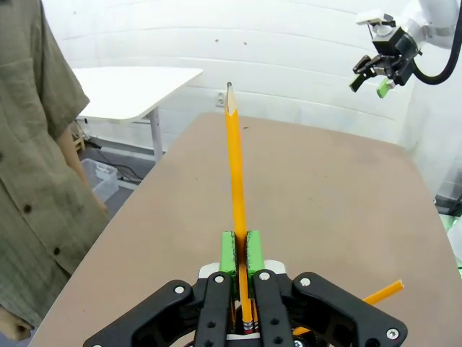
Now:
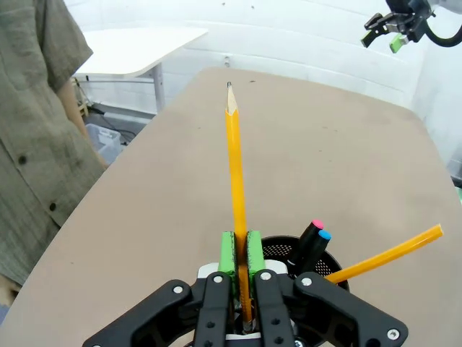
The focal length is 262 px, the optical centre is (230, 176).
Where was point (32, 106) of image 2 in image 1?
[34, 157]
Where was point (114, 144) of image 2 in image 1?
[111, 179]
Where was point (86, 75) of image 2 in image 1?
[85, 118]
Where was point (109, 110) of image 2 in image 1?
[105, 144]
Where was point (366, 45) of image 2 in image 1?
[354, 90]
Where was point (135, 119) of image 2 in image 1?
[131, 154]
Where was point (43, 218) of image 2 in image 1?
[48, 262]
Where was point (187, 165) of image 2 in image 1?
[183, 218]
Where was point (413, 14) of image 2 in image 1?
[400, 55]
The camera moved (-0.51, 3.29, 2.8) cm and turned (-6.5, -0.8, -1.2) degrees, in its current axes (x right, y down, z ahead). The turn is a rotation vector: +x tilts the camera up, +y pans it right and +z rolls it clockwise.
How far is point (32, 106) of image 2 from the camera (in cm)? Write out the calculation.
Match in image 1: (34, 157)
Lens distortion: too large to triangulate
Estimated depth ≈ 32.7 cm
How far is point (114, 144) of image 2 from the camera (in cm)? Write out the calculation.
Match in image 1: (111, 179)
Lens distortion: too large to triangulate
Estimated depth ≈ 165.3 cm
